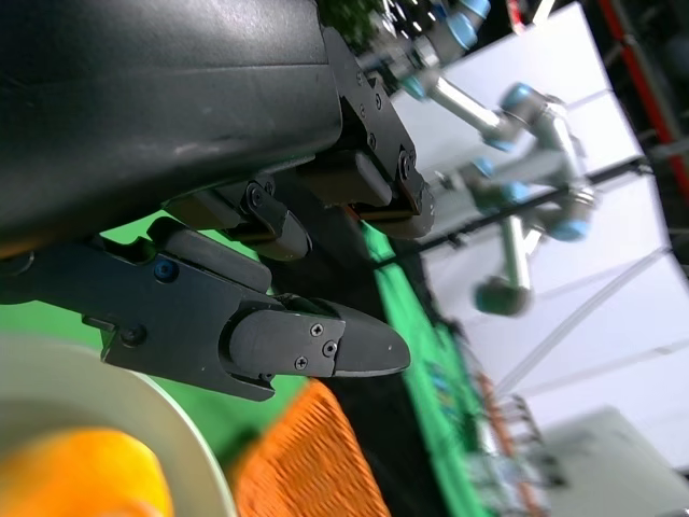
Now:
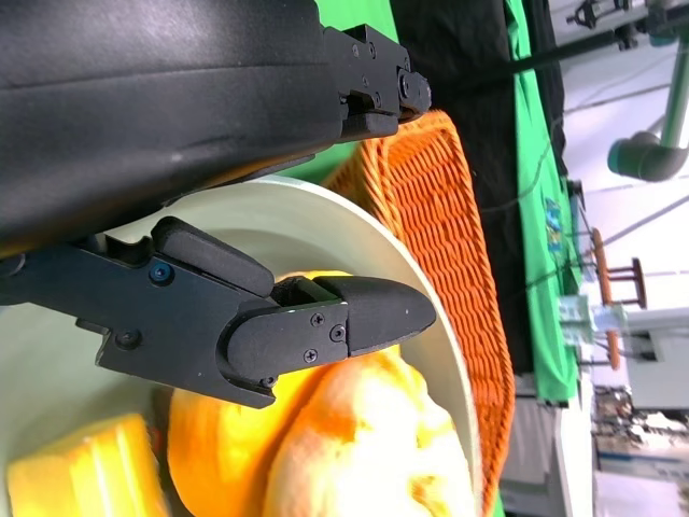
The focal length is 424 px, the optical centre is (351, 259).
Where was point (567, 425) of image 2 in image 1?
out of view
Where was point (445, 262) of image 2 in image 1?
[341, 512]
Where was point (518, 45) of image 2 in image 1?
[375, 247]
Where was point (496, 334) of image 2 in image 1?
out of view
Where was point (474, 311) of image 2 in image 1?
out of view
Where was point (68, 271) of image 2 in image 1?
on the gripper
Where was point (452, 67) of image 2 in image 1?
[323, 271]
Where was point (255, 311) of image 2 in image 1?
on the gripper
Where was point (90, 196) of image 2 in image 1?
on the gripper
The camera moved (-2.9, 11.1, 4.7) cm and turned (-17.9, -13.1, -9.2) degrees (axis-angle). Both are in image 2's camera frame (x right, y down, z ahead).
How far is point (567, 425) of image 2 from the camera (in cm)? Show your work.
Same point in image 1: out of view, so can't triangulate
Estimated depth ≈ 102.8 cm
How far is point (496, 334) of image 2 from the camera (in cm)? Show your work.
Same point in image 1: out of view, so can't triangulate
Estimated depth ≈ 41.9 cm
